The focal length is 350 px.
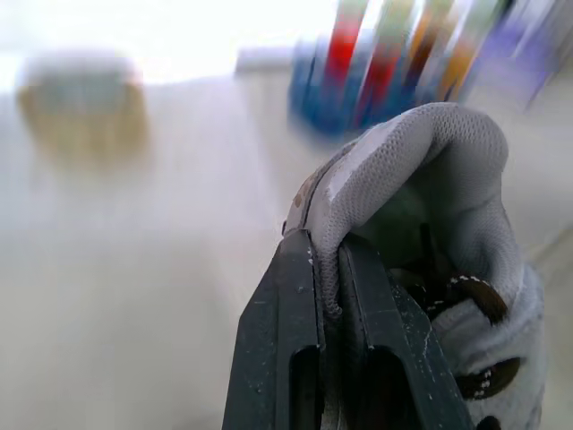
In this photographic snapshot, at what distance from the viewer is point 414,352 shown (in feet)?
0.19

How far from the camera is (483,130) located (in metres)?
0.09

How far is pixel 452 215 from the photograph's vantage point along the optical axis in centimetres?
9.9

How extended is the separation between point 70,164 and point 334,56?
0.864ft

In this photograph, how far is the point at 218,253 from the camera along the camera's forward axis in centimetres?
23.4

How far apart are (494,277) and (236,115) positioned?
0.988ft

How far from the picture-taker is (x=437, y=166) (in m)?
0.09

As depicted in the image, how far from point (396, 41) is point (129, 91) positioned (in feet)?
0.84

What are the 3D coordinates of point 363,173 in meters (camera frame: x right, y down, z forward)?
(0.017, -0.010, 0.080)

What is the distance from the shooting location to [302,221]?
9.4 centimetres

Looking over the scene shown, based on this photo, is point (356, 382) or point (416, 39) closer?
point (356, 382)

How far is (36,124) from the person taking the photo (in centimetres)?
28.7

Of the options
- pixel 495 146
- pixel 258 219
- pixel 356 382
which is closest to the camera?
pixel 356 382

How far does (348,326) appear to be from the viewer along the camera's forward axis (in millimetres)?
67

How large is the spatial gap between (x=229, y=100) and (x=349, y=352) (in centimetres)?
33.5

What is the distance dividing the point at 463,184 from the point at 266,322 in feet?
0.21

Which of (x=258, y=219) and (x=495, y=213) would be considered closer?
(x=495, y=213)

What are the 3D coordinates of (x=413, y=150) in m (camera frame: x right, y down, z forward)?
(0.029, -0.015, 0.082)

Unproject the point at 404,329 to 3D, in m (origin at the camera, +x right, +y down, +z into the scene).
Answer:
(0.020, 0.020, 0.061)

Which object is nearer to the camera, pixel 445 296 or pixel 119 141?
pixel 445 296

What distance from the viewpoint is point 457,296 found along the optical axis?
8.3 centimetres

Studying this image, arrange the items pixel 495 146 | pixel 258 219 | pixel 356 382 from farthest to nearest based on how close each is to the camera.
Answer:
pixel 258 219 → pixel 495 146 → pixel 356 382

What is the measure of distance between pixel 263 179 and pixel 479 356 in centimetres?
23.1
